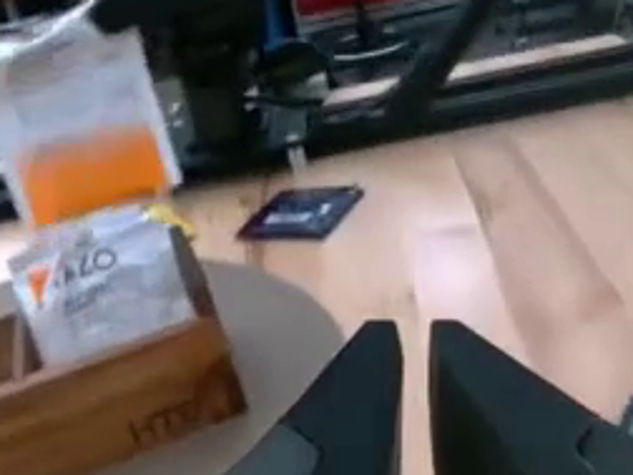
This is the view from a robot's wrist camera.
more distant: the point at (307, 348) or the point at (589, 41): The point at (589, 41)
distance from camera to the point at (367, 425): 7 cm
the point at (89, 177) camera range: 29 cm
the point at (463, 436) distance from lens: 8 cm
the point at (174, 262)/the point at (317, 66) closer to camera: The point at (174, 262)
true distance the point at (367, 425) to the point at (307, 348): 32 cm
